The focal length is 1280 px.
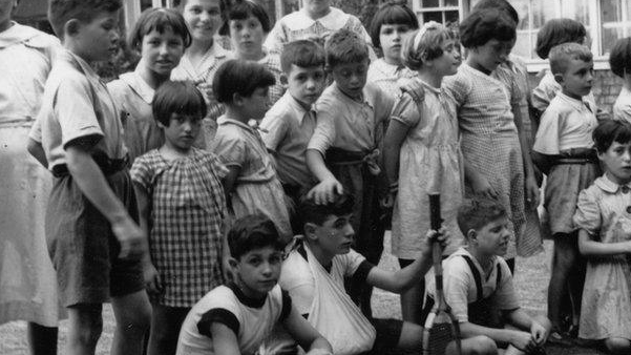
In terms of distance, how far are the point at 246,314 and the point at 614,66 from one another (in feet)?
10.5

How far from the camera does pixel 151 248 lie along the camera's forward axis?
5584mm

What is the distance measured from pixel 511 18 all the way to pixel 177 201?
280cm

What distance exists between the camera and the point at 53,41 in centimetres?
598

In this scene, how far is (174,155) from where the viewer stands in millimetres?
5649

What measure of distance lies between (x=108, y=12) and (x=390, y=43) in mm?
2719

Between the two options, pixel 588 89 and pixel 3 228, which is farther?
pixel 588 89

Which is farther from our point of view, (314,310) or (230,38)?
(230,38)

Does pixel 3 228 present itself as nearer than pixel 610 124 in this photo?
Yes

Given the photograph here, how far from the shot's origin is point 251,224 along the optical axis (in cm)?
533

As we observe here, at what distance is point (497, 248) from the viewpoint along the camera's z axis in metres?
6.38

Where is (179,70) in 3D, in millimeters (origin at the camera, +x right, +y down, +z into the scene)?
(-718, -562, 6737)

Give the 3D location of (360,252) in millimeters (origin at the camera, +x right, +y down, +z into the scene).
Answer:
(243, 403, 6858)

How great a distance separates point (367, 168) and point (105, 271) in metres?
2.04

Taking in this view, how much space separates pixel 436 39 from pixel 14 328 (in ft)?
11.2

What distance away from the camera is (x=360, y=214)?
6756 millimetres

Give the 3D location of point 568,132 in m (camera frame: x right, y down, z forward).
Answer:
(1.44, -0.25, 7.19)

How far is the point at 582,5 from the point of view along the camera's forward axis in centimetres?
1698

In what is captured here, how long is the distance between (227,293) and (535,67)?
41.3ft

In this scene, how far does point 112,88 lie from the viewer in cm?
596

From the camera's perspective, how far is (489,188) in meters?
6.94
